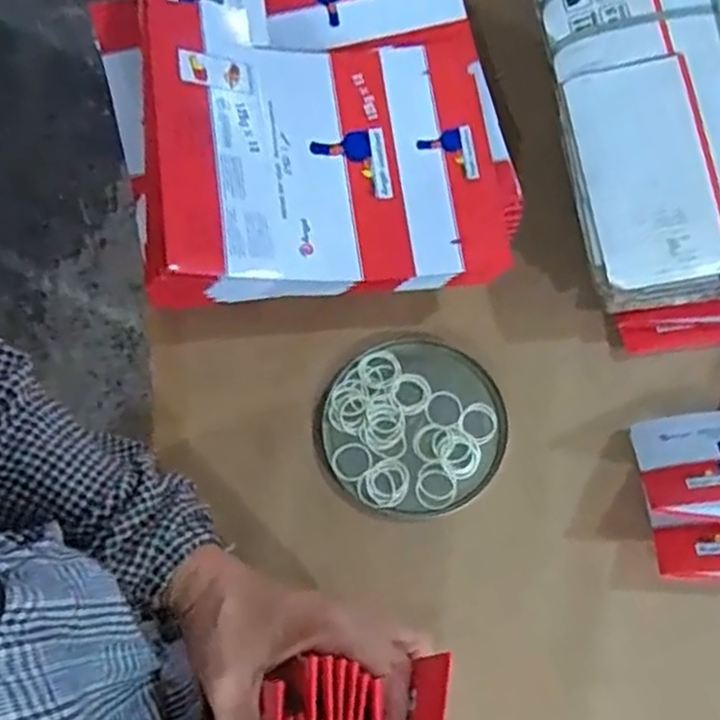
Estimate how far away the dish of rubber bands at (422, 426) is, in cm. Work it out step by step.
Opposite edges: (314, 426), (508, 426)
Real size ≈ 17.9 cm
Size in pixels = 508 - 314 = 194 px
Focal length ≈ 760 px
Depth = focal length * real size / size in pixels = 760 * 17.9 / 194 = 70.1 cm
